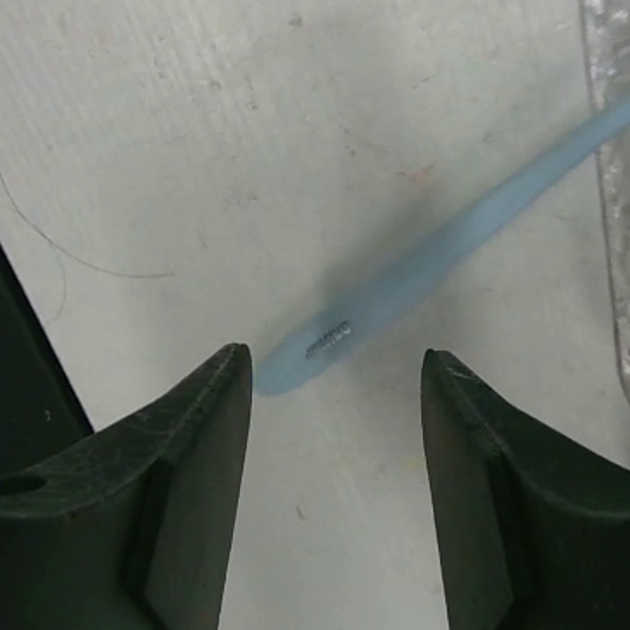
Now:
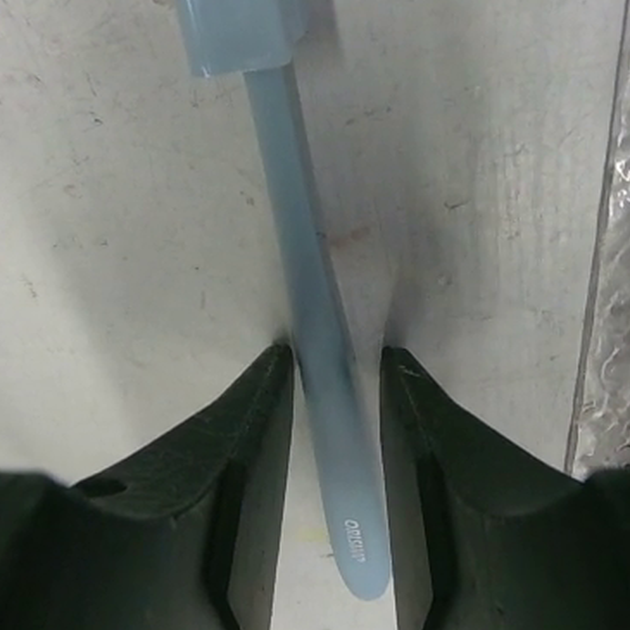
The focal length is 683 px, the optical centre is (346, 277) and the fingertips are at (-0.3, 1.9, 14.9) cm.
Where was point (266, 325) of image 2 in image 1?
[367, 250]
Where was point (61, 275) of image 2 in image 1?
[223, 228]
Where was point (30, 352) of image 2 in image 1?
[197, 297]
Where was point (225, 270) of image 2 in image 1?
[337, 209]
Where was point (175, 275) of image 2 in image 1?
[302, 218]
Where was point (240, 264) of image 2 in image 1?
[348, 204]
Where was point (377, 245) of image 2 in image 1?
[440, 177]
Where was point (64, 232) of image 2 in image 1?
[228, 192]
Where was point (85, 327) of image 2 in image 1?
[237, 270]
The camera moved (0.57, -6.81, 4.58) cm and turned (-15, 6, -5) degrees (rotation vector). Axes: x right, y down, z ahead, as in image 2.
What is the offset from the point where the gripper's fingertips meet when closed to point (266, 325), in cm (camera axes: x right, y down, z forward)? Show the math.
In image 1: (367, 250)
Lens distortion: small
Without the rotation = (367, 250) rotated by (15, -6, 5) degrees = (305, 63)
Disparity in y = 63 − 325 = -262 px
Pixels from centre = 63 − 277 = -214 px
Depth = (focal length × move down − pixels from centre × move ahead) / disparity = (683 × (-6.81) − (-214) × 4.58) / (-262) = (-4651.23 − (-980.12)) / (-262) = -3671.11 / (-262) = 14.0 cm
Right of the camera = (x − centre x) × depth / focal length = (266 − 346) × 14.0 / 683 = -1.6 cm
Down from the camera = (y − centre y) × depth / focal length = (325 − 277) × 14.0 / 683 = 1.0 cm
Offset = (right, down, depth) − fingertips = (-1.6, 1.0, 14.0) − (-0.3, 1.9, 14.9) = (-1.3, -0.9, -0.9) cm
Would the fingertips close on that exact spot? maybe
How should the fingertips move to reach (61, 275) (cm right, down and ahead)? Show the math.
In image 1: (223, 228)
Lens distortion: small
Without the rotation = (223, 228) rotated by (15, -6, 5) degrees = (151, 22)
Disparity in y = 22 − 275 = -253 px
Pixels from centre = 22 − 277 = -255 px
Depth = (focal length × move down − pixels from centre × move ahead) / disparity = (683 × (-6.81) − (-255) × 4.58) / (-253) = (-4651.23 − (-1167.9)) / (-253) = -3483.33 / (-253) = 13.8 cm
Right of the camera = (x − centre x) × depth / focal length = (61 − 346) × 13.8 / 683 = -5.8 cm
Down from the camera = (y − centre y) × depth / focal length = (275 − 277) × 13.8 / 683 = 0.0 cm
Offset = (right, down, depth) − fingertips = (-5.8, 0.0, 13.8) − (-0.3, 1.9, 14.9) = (-5.5, -1.9, -1.1) cm
Would the fingertips close on that exact spot? no
